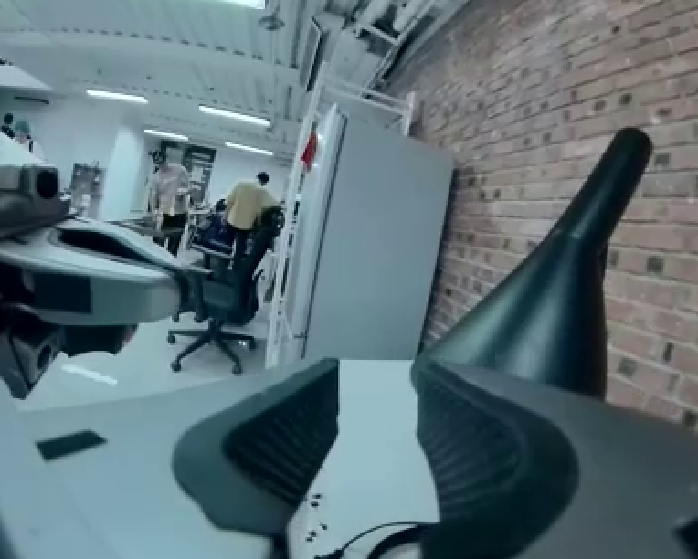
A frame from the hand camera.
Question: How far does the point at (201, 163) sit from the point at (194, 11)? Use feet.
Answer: 9.7 feet

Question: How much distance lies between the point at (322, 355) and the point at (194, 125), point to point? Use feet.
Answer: Around 16.5 feet.

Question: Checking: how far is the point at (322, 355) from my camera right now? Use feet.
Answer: 3.6 feet.

